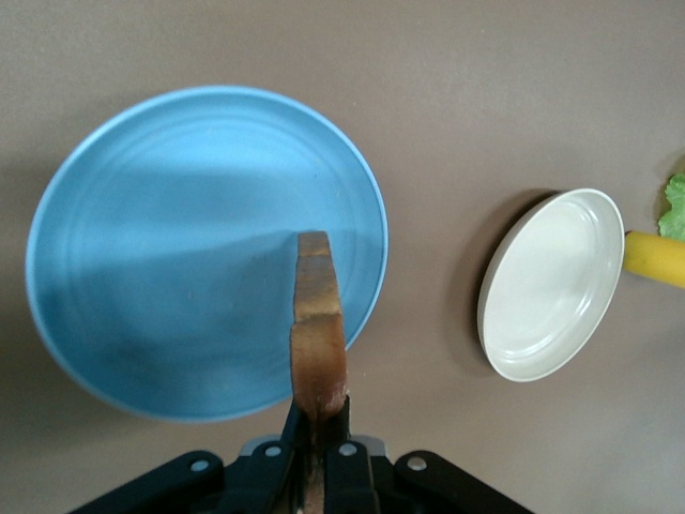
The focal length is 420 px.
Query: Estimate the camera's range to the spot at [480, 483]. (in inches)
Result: 4.0
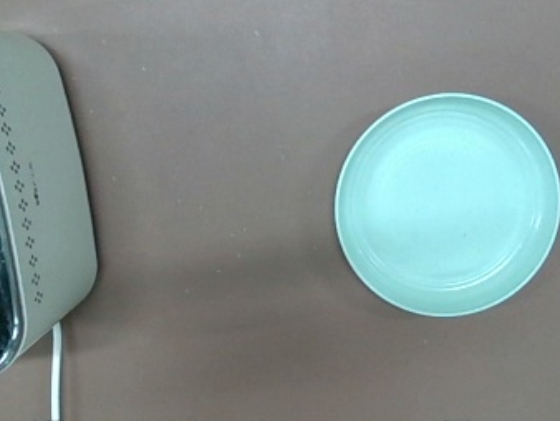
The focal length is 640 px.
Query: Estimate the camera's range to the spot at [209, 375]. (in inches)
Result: 24.3
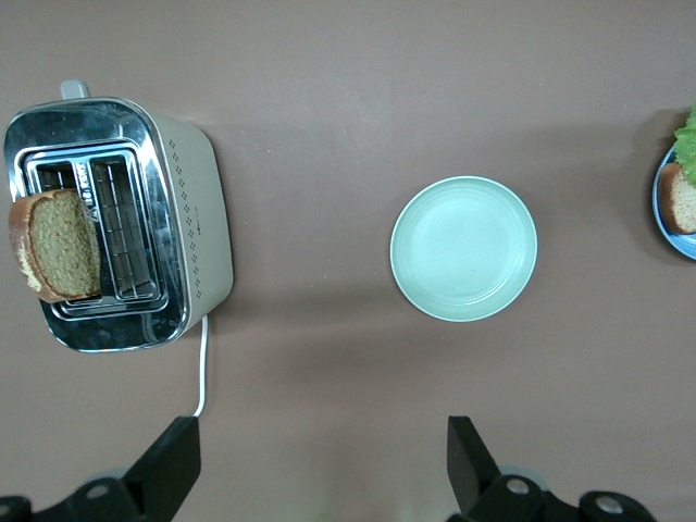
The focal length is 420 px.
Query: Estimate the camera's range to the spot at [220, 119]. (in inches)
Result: 22.2
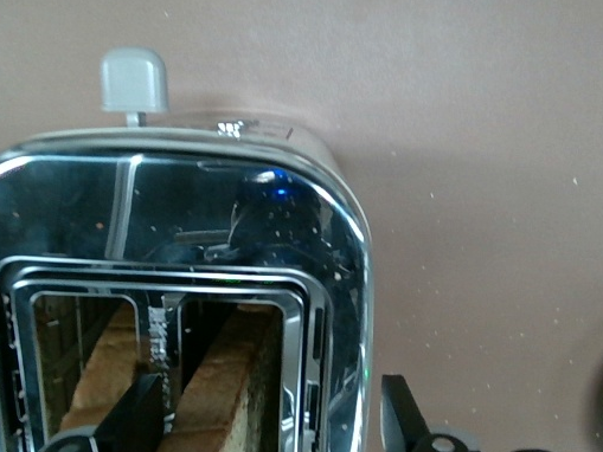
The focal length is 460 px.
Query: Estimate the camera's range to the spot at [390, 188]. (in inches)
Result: 13.2
